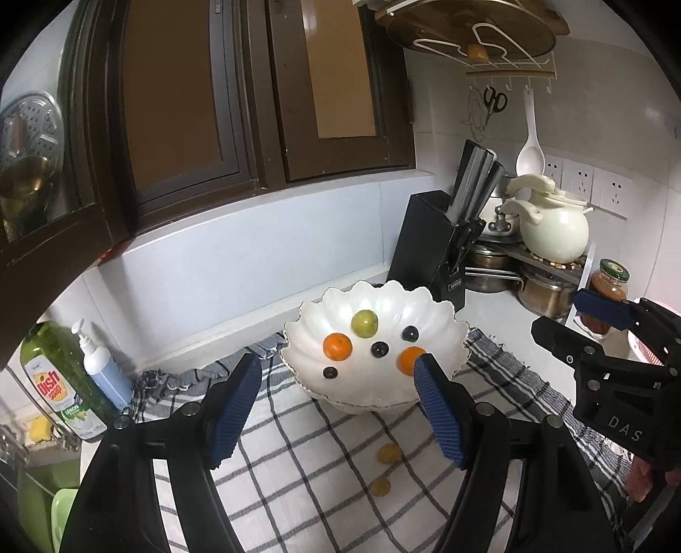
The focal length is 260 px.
1. Between pixel (x=417, y=290) and the cream kettle at (x=553, y=229), what's the distance (metres)?
I get 0.290 m.
2. What's the distance between the white scalloped bowl at (x=442, y=323) and the black knife block at (x=438, y=251) (metres)?
0.123 m or so.
3. What's the distance to pixel (x=417, y=290) from the camera position (metres)?
Maybe 0.471 m.
4. Work out how far the green fruit at (x=364, y=323) is from the checked cloth at (x=298, y=468). (Unit: metres)
Around 0.258 m.
5. Does the checked cloth at (x=298, y=468) lie farther from the camera than the white scalloped bowl at (x=442, y=323)?
no
6. Please give distance of pixel (x=126, y=252) from pixel (x=299, y=126). (Unit: metres)
Around 0.391 m.
7. The cream kettle at (x=553, y=229) and pixel (x=299, y=126): how much farther off is the second one (metres)?
Roughly 0.102 m.
